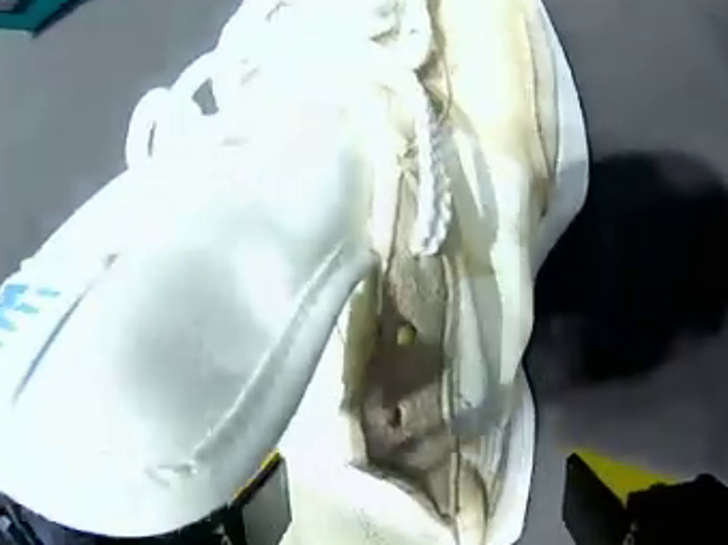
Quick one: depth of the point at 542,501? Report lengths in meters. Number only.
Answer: 0.171
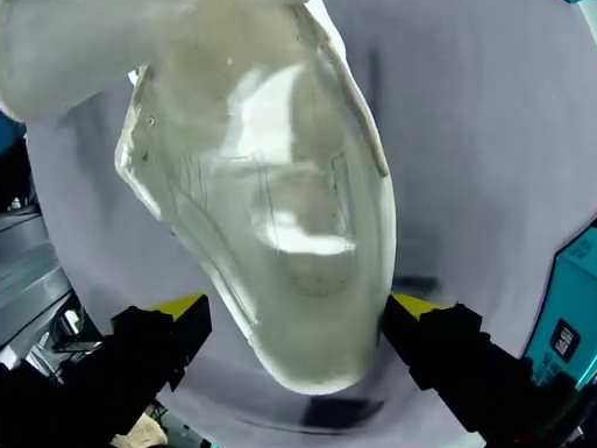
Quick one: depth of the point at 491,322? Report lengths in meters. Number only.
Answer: 0.211
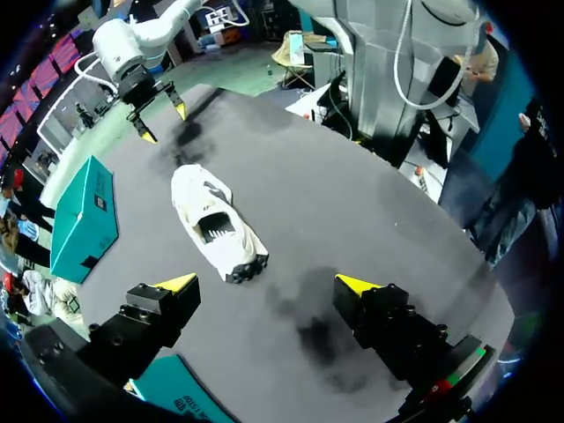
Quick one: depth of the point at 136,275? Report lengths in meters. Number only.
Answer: 0.333
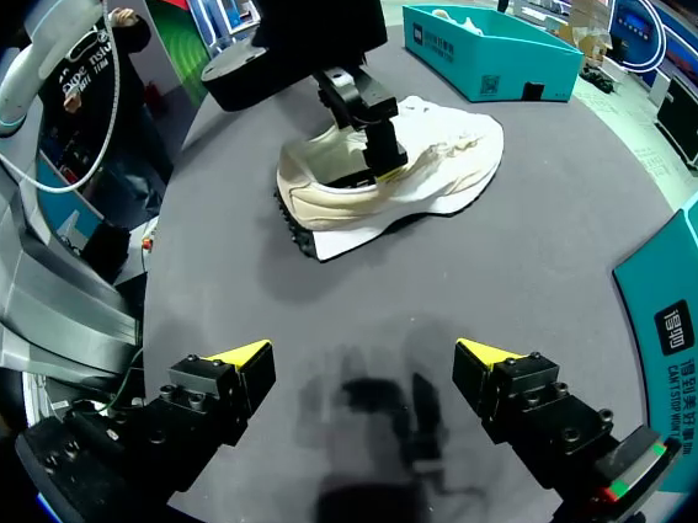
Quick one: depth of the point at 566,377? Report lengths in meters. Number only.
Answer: 0.175
